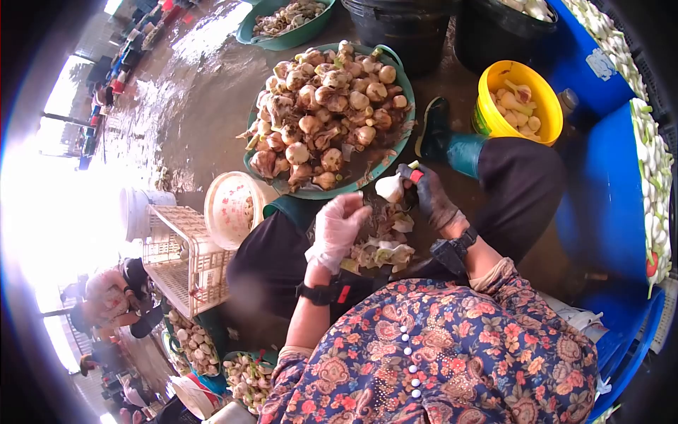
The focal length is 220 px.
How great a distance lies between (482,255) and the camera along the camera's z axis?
0.32m

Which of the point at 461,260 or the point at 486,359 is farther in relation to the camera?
the point at 461,260

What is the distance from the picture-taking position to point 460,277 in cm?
33.8

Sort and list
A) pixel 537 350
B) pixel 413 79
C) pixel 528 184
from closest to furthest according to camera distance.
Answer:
pixel 537 350 < pixel 528 184 < pixel 413 79

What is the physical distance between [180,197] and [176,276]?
0.46 metres

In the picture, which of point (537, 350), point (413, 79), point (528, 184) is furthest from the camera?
point (413, 79)

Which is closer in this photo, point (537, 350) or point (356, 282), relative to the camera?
point (537, 350)

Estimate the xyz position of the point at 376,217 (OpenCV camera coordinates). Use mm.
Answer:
(72, -1, 714)

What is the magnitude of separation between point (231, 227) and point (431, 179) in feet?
2.33

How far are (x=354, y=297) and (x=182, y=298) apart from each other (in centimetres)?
85.6

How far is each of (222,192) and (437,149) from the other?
0.73 metres

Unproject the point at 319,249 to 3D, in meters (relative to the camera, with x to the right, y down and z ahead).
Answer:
(-0.057, 0.051, 0.350)

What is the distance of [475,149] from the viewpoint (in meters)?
0.46

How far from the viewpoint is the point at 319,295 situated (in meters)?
0.34

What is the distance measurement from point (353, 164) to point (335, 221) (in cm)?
40.4

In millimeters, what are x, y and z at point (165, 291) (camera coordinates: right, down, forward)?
(-880, 340, 682)

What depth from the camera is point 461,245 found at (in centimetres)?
32.6

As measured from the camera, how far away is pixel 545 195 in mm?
288

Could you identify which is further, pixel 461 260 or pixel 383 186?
pixel 383 186

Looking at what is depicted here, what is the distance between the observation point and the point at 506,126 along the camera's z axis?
393mm

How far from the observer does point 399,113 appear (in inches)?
21.70

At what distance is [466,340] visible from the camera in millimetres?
162

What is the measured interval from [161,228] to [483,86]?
146.7 centimetres
